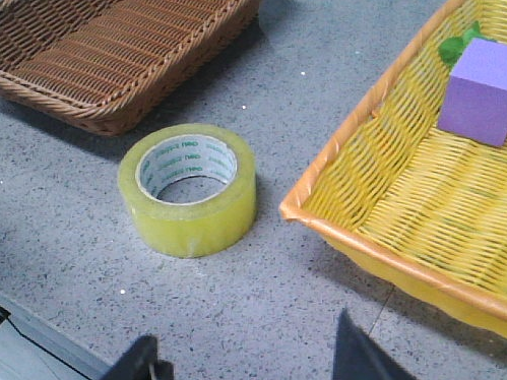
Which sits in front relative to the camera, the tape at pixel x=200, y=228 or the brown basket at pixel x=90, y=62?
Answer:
The tape
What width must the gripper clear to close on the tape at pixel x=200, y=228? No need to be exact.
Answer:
4 inches
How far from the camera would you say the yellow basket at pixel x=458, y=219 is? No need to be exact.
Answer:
16 inches
